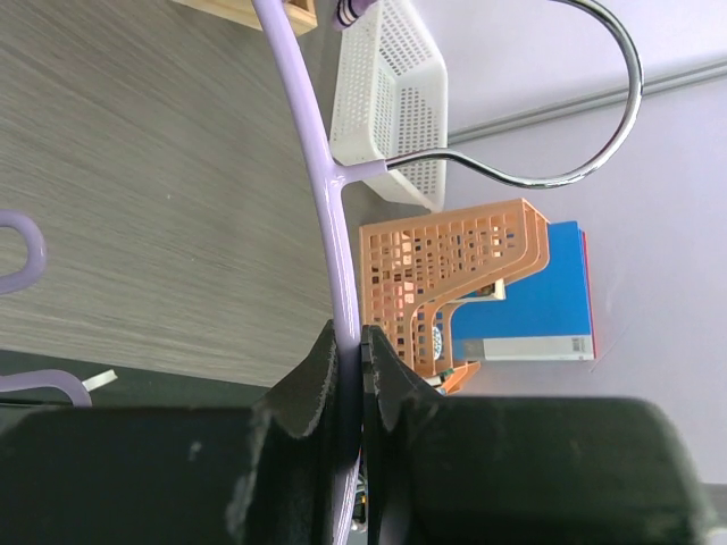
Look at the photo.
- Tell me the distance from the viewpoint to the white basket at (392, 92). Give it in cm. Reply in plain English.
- 91.2 cm from the camera.
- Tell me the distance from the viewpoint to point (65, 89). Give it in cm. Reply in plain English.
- 38.3 cm from the camera.
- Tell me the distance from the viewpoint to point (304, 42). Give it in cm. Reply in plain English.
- 68.2 cm from the camera.
